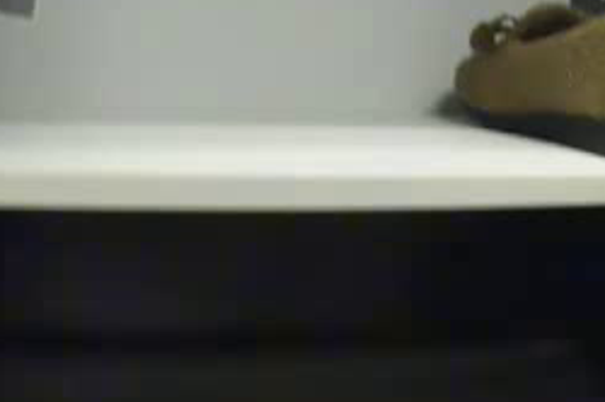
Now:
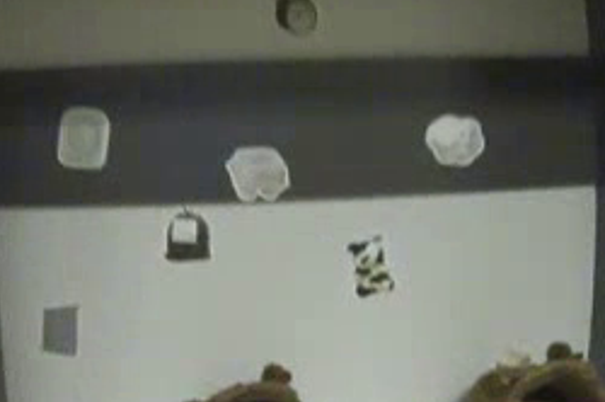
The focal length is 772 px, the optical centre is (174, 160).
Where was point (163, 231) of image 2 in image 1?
out of view
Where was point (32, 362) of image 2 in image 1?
out of view
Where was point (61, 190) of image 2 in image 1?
out of view
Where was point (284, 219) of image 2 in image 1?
out of view
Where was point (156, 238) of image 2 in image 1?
out of view
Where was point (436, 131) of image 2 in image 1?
out of view
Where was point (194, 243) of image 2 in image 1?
out of view
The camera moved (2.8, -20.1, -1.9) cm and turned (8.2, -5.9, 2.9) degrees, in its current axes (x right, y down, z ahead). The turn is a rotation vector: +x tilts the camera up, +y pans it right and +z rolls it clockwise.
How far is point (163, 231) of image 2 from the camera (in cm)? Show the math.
In image 1: out of view, so can't triangulate
Depth by eye ≈ 57.3 cm
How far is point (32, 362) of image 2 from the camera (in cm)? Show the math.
In image 1: out of view, so can't triangulate
Depth by eye ≈ 58.1 cm
